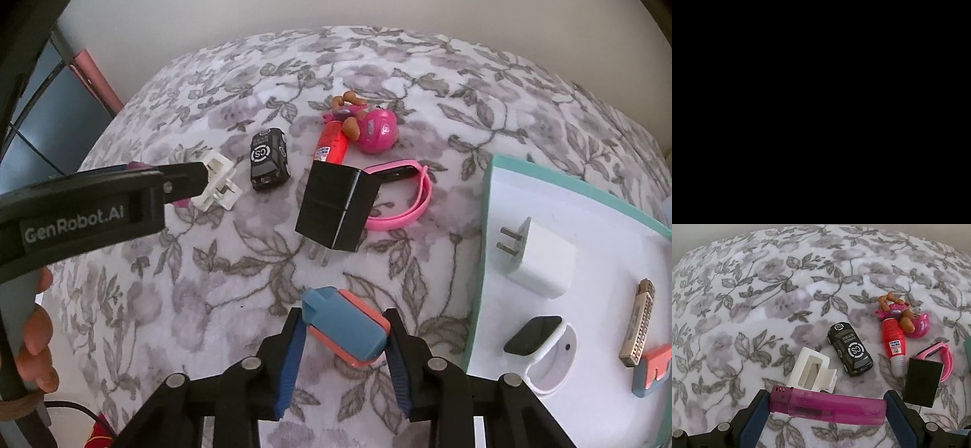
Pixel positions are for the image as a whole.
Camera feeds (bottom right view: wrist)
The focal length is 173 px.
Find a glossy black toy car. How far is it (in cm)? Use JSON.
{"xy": [851, 350], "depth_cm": 18.9}
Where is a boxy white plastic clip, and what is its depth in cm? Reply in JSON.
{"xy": [812, 371], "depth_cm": 18.6}
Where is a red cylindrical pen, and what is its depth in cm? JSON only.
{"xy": [894, 347], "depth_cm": 19.6}
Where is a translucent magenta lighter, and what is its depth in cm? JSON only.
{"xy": [827, 406], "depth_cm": 10.2}
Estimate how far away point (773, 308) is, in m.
0.248
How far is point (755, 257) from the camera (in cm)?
33.1
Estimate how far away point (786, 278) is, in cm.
28.5
